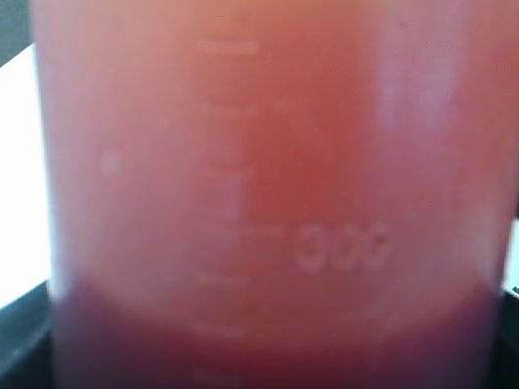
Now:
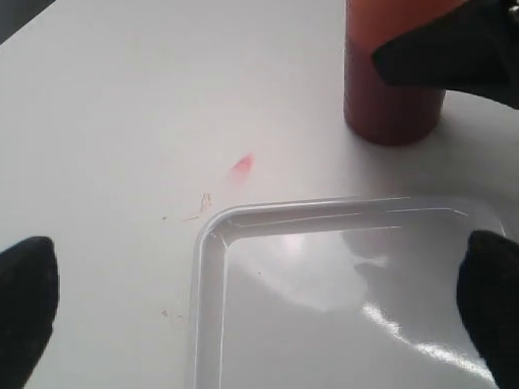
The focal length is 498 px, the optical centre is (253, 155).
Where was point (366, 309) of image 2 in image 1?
out of view
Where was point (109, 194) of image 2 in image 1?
out of view
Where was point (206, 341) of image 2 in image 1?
out of view
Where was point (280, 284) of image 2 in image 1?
out of view
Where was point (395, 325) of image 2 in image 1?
out of view
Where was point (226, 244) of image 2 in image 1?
out of view
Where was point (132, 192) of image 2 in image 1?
out of view
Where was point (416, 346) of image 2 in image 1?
out of view
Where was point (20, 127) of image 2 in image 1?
out of view
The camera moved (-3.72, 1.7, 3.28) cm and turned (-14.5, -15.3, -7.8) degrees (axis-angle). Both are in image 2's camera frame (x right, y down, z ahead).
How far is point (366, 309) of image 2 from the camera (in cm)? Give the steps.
Same point in image 1: out of view, so can't triangulate
Depth by eye ≈ 30.1 cm
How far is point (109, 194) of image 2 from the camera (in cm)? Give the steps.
Same point in image 1: out of view, so can't triangulate
Depth by eye ≈ 37.5 cm
